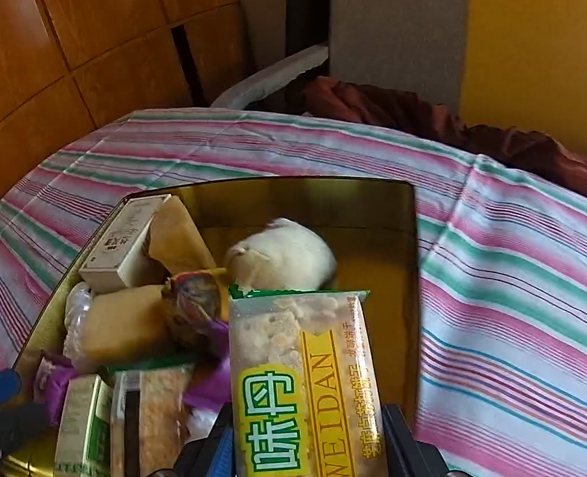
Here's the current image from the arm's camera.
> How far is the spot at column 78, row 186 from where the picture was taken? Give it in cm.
51.3
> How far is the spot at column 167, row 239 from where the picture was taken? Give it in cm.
24.4
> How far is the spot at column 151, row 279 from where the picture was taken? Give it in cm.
27.2
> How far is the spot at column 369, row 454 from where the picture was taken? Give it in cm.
8.8
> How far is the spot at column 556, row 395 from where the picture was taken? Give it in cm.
16.3
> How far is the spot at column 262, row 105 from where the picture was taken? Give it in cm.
75.5
